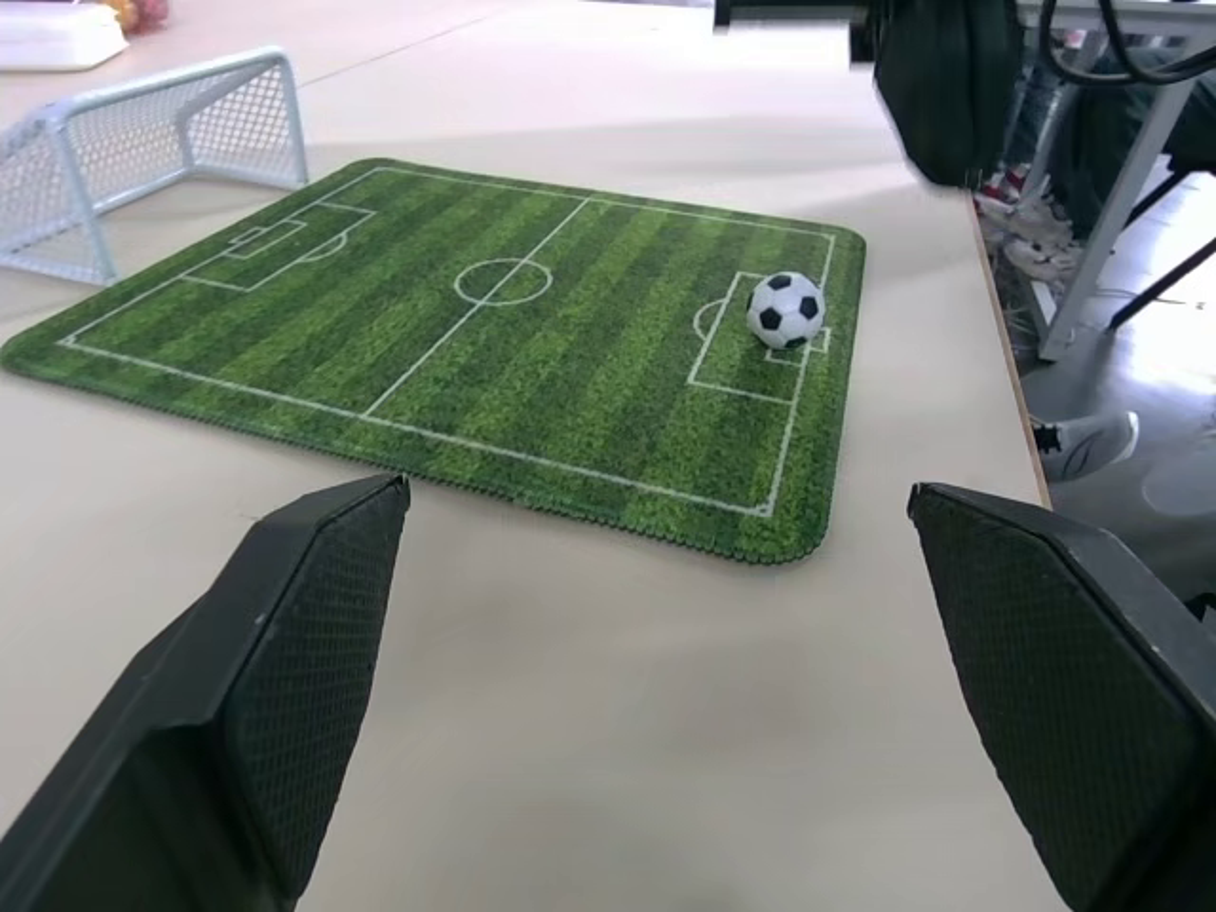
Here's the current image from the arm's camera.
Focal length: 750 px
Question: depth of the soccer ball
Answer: around 22.1cm

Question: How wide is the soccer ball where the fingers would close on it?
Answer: around 2.3cm

